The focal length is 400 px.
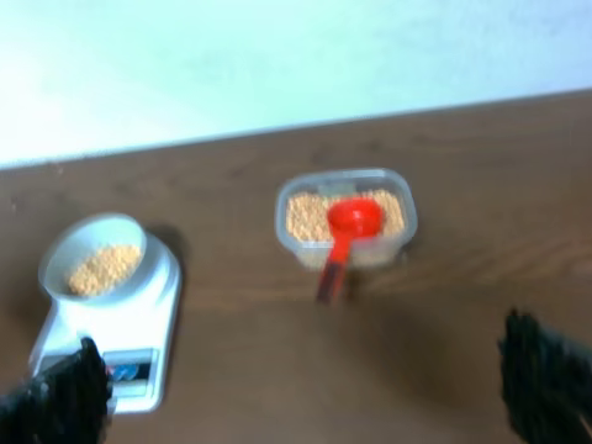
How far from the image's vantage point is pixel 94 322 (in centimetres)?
45.3

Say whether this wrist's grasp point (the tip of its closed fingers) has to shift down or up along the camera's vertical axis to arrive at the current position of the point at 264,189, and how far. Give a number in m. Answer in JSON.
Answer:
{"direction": "up", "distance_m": 0.084}

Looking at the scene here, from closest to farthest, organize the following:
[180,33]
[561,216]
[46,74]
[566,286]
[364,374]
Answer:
1. [364,374]
2. [566,286]
3. [561,216]
4. [180,33]
5. [46,74]

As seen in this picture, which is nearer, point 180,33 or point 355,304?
point 355,304

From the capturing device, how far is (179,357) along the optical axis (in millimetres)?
447

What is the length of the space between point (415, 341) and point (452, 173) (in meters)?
0.270

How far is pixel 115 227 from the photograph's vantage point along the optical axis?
492 mm

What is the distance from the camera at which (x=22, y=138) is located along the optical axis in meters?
0.699

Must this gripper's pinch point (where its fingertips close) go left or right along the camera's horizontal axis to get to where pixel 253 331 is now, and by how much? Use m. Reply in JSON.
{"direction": "left", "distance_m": 0.047}

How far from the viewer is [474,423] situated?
36.7 cm

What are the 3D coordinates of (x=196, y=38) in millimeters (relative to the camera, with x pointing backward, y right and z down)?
(-582, -146, -269)

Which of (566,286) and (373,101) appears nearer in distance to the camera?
(566,286)

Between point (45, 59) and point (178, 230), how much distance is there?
13.18 inches

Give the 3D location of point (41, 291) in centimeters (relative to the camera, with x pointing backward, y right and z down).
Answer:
(-53.5, -34.6, 9.5)

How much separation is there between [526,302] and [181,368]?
383 millimetres

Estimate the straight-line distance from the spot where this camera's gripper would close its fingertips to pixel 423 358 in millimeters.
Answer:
359

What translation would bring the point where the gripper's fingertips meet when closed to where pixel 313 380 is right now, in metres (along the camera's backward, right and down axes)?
(-0.317, 0.020, 0.129)

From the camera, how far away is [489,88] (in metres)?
0.662

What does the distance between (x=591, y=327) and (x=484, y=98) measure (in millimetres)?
414

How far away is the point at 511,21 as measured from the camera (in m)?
0.583

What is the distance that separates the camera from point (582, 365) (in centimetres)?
7.0

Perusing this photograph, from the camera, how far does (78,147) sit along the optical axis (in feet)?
2.363

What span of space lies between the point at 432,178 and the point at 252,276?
0.295 metres

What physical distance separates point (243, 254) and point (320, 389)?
0.202 meters

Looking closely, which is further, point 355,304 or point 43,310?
point 43,310

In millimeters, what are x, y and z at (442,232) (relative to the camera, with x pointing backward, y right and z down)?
(-515, 187, 13)

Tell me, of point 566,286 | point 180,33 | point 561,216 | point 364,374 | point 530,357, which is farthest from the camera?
point 180,33
